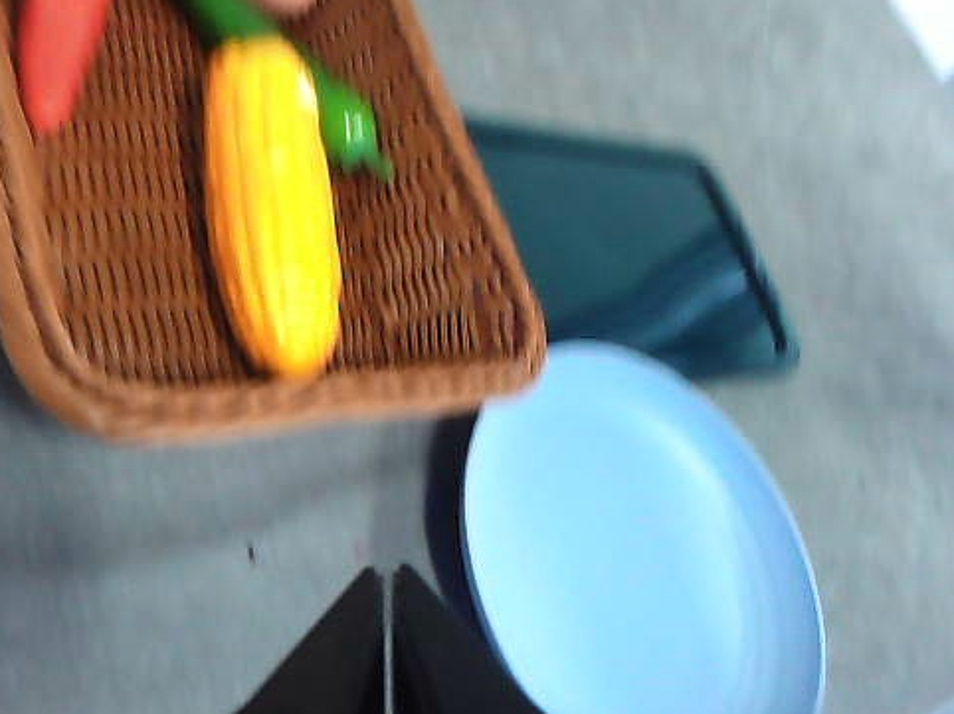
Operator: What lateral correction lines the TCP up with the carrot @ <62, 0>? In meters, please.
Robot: Roughly 0.120 meters to the left for the carrot @ <62, 0>.
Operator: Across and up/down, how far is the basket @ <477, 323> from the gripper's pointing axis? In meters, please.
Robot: In the end effector's frame, pointing the fingers straight at the basket @ <477, 323> calls for a shift of 0.034 meters to the right and 0.035 meters down.
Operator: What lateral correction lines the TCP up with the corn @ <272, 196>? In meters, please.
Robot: Roughly 0.042 meters to the left for the corn @ <272, 196>.
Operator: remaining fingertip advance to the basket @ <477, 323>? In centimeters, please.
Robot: 23.6 centimeters or so.
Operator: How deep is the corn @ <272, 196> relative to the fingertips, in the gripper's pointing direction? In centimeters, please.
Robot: 21.4 centimeters along the approach axis.
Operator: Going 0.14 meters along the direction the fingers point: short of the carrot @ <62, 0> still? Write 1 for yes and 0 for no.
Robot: 1
